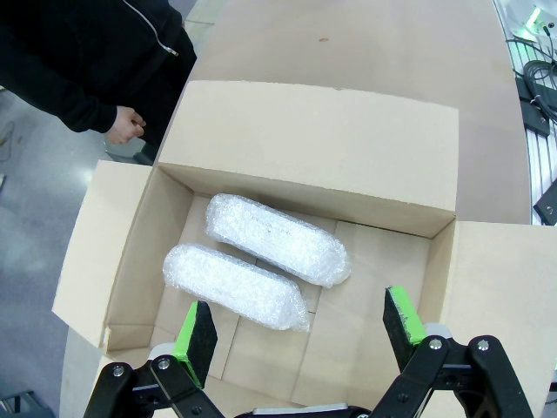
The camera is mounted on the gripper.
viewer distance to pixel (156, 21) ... 57.8 cm
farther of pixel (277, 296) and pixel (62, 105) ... Pixel (62, 105)
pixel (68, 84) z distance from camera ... 51.2 cm
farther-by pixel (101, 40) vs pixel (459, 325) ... 26.0 cm
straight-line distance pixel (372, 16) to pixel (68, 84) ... 62.4 cm
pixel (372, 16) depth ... 49.8 cm
